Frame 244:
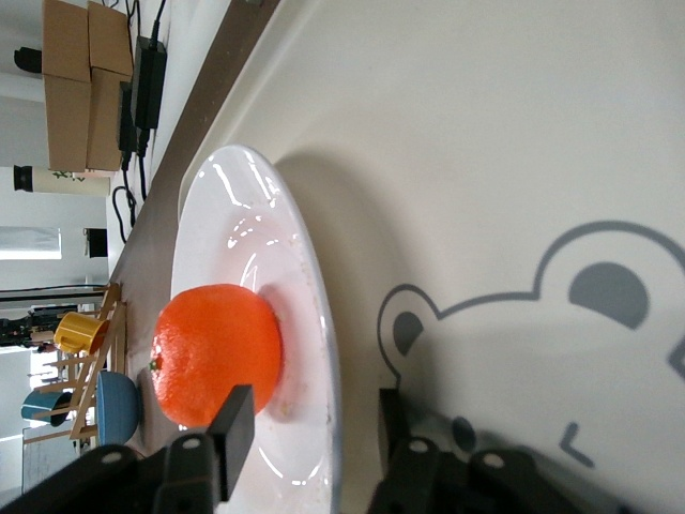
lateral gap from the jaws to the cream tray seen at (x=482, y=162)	right: 5.1 centimeters
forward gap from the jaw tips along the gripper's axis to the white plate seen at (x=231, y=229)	9.5 centimeters
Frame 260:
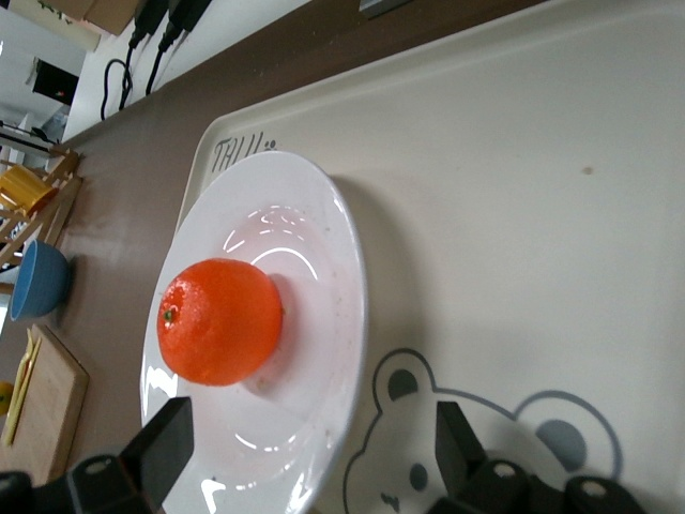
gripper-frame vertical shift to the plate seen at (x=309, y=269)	up: 4.4 centimeters
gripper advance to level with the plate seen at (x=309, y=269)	8.4 centimeters
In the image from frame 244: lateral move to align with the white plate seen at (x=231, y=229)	left: 5.7 centimeters
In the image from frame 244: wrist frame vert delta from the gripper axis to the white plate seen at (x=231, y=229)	up: 6.7 centimeters
